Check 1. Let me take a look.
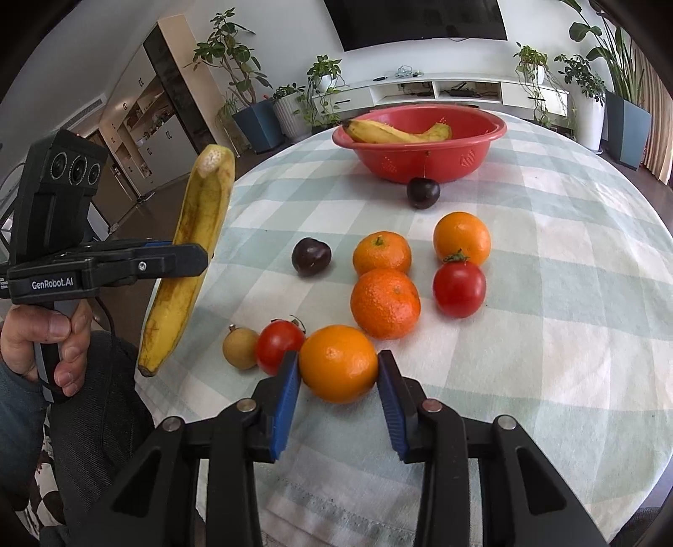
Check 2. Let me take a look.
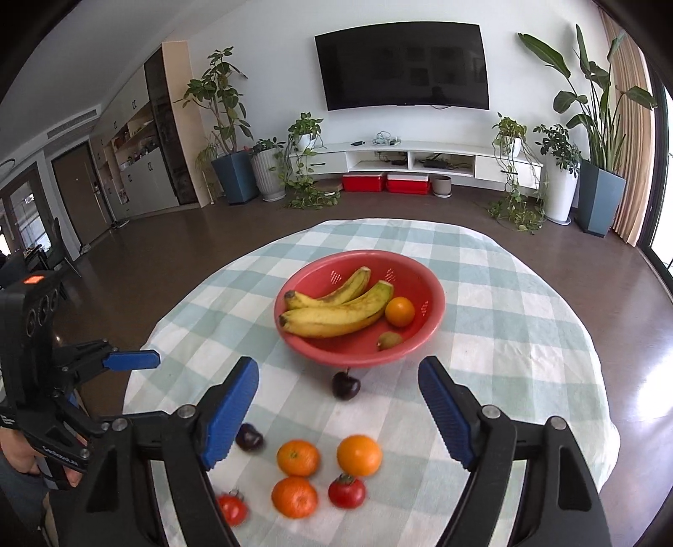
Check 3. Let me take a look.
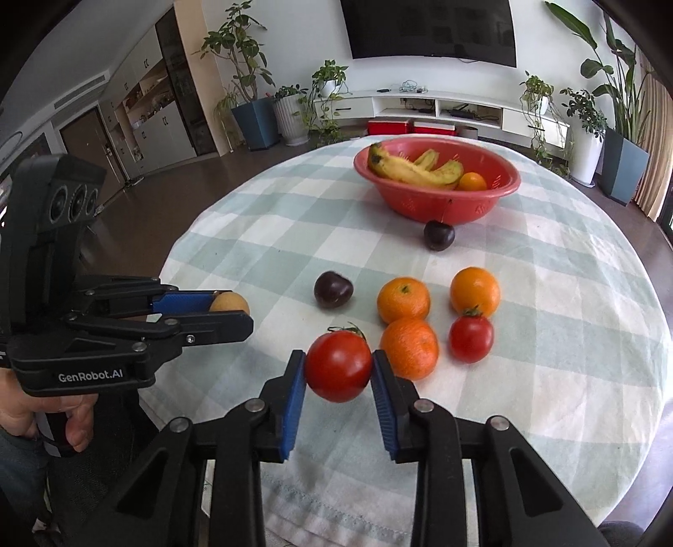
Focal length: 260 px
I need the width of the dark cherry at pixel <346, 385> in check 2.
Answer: I'd estimate 3.0 cm.
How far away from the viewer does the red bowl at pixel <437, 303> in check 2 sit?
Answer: Somewhere near 26.5 cm.
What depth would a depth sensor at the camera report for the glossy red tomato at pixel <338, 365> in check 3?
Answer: Roughly 10.0 cm.
